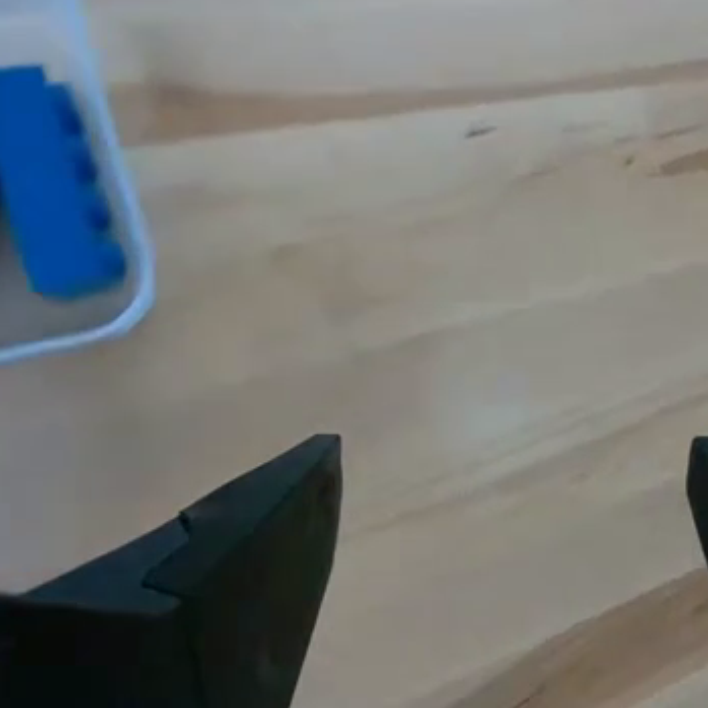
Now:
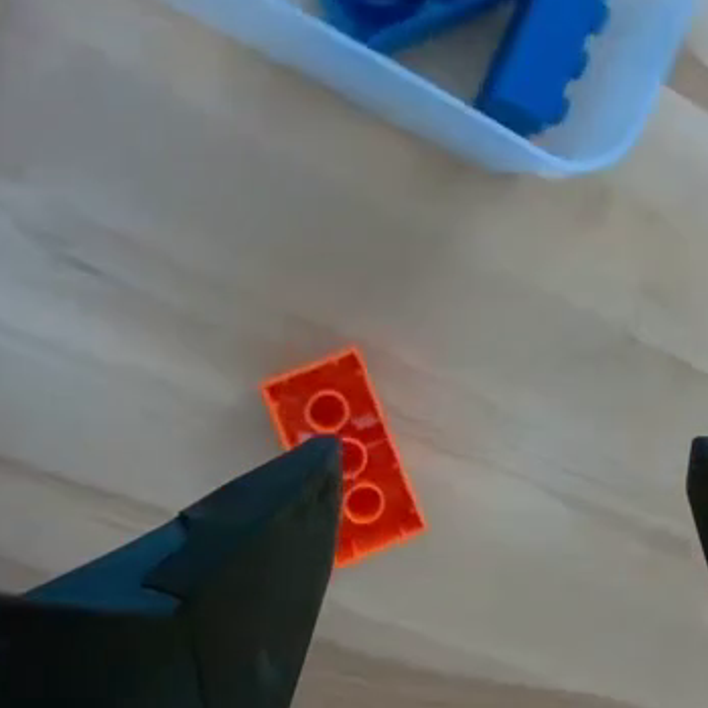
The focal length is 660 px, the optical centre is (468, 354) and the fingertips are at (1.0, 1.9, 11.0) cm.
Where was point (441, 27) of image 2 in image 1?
out of view
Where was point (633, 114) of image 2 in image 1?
[132, 219]
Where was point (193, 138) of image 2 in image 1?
out of view
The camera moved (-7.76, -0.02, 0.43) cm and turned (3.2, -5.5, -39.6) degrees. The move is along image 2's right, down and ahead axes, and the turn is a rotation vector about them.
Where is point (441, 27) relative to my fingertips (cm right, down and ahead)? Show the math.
Same point in image 1: out of view, so can't triangulate
Estimated depth: about 20.3 cm
Right of the camera: about -0.9 cm
Down from the camera: about -10.2 cm
Offset = (right, down, depth) - fingertips = (-0.9, -10.2, 20.3) - (1.0, 1.9, 11.0) = (-1.9, -12.1, 9.3) cm
Would the fingertips close on that exact spot? no
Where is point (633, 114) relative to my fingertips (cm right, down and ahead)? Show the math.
Same point in image 1: (132, 219)
Lens distortion: small
With the camera's turn undone = (132, 219) rotated by (-3.2, 5.5, 39.6) degrees = (349, 105)
Disparity in x = 349 - 633 = -284 px
Pixels from centre = 349 - 468 = -119 px
Depth = (focal length * move right - pixels from centre * move ahead) / disparity = (660 * (-7.76) - (-119) * 0.43) / (-284) = (-5121.6 - (-51.17)) / (-284) = -5070.43 / (-284) = 17.9 cm
Right of the camera = (x - centre x) * depth / focal length = (633 - 468) * 17.9 / 660 = 4.5 cm
Down from the camera = (y - centre y) * depth / focal length = (114 - 354) * 17.9 / 660 = -6.5 cm
Offset = (right, down, depth) - fingertips = (4.5, -6.5, 17.9) - (1.0, 1.9, 11.0) = (3.5, -8.4, 6.9) cm
Would the fingertips close on that exact spot? no
